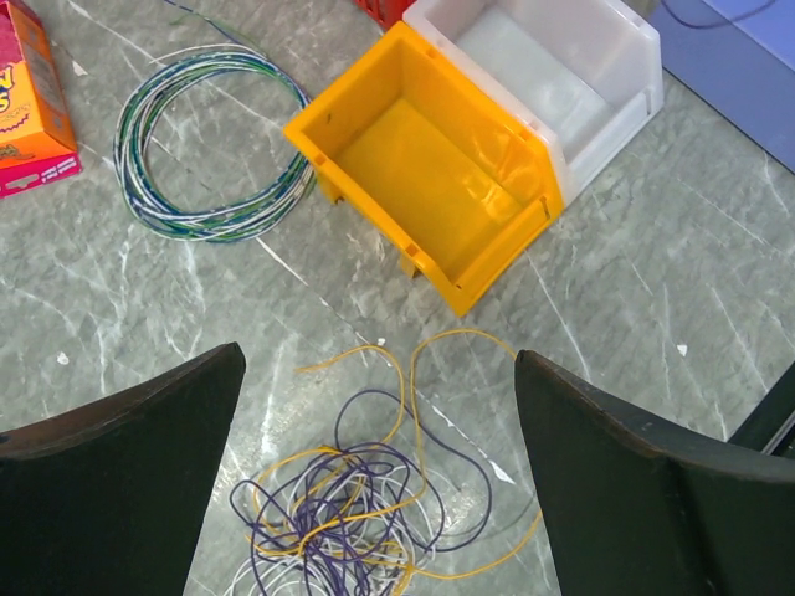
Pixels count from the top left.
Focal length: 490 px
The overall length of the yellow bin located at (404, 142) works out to 18.1 centimeters.
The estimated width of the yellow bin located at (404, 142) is 12.0 centimeters.
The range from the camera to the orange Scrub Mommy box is 37.9 centimeters.
